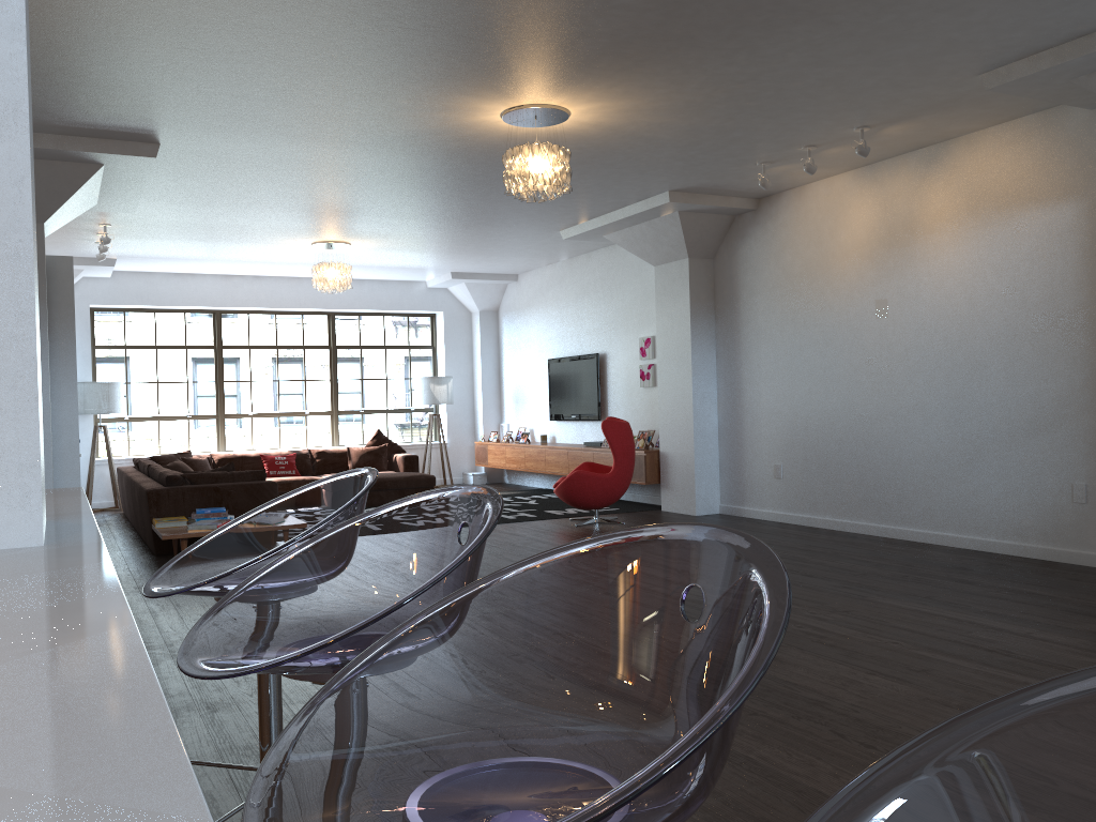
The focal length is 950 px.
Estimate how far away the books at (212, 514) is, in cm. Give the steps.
Edge pixels: (192, 515), (227, 513)
Actual span ≈ 29.5 cm
Span in the image = √((227 - 192)² + (515 - 513)²) = 35 px
Depth = focal length × actual span / span in the image = 950 × 29.5 / 35 = 800.7 cm
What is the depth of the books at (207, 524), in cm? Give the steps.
Edge pixels: (188, 523), (233, 518)
Actual span ≈ 34.9 cm
Span in the image = √((233 - 188)² + (523 - 518)²) = 45 px
Depth = focal length × actual span / span in the image = 950 × 34.9 / 45 = 736.8 cm
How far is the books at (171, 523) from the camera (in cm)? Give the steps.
Edge pixels: (152, 524), (187, 520)
Actual span ≈ 28.5 cm
Span in the image = √((187 - 152)² + (524 - 520)²) = 35 px
Depth = focal length × actual span / span in the image = 950 × 28.5 / 35 = 773.6 cm
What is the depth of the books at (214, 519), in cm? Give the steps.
Edge pixels: (189, 519), (234, 517)
Actual span ≈ 37.3 cm
Span in the image = √((234 - 189)² + (519 - 517)²) = 45 px
Depth = focal length × actual span / span in the image = 950 × 37.3 / 45 = 787.4 cm
